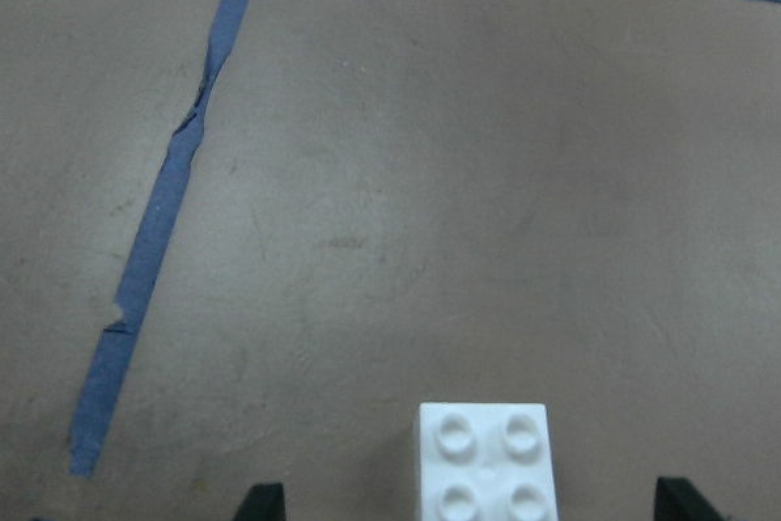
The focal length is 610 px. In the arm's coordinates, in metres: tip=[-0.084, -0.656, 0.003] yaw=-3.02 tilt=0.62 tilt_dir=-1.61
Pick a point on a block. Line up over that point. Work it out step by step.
Block: pixel (487, 486)
Going straight down, the gripper lands at: (466, 495)
Gap right in the image ≈ 0.002 m
Gap up in the image ≈ -0.001 m
Image right, in the arm's axes = (cos(yaw), sin(yaw)) = (cos(-3.02), sin(-3.02)) = (-0.993, -0.121)
Image up, in the arm's axes = (-sin(yaw), cos(yaw)) = (0.121, -0.993)
Move = gap right × image right + gap up × image up = 0.002 × (-0.993, -0.121) + (-0.001) × (0.121, -0.993) = (-0.002, 0.001) m
New position = tip + move = (-0.084, -0.656) + (-0.002, 0.001) = (-0.086, -0.655) m
Length of the move = √((-0.002)² + 0.001²) = 0.002 m
Lined up to begin with (within 0.02 m)? 0.002 < 0.02, so yes
